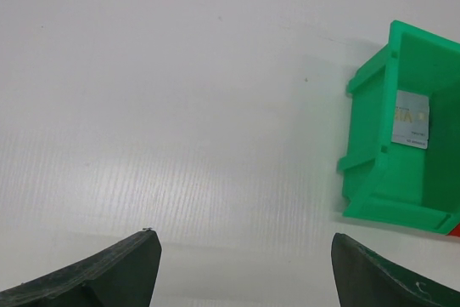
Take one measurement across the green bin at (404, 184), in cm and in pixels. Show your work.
Physical span ≈ 18.2 cm
Edge pixels: (408, 225), (431, 34)
Span in the image = √((431 - 408)² + (225 - 34)²) = 192 px
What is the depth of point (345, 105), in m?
0.365
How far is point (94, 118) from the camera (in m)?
0.303
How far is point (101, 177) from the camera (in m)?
0.299
